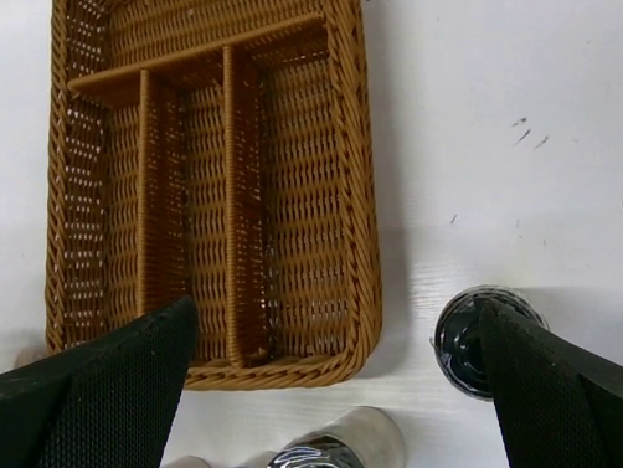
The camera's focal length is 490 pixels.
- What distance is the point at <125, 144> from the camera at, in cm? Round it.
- approximately 50 cm
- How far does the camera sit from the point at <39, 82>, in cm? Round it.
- approximately 58 cm
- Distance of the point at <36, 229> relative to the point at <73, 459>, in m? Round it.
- approximately 0.52 m
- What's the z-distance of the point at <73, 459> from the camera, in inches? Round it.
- approximately 3 in
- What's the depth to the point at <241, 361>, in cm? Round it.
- approximately 35 cm
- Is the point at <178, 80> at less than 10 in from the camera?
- no
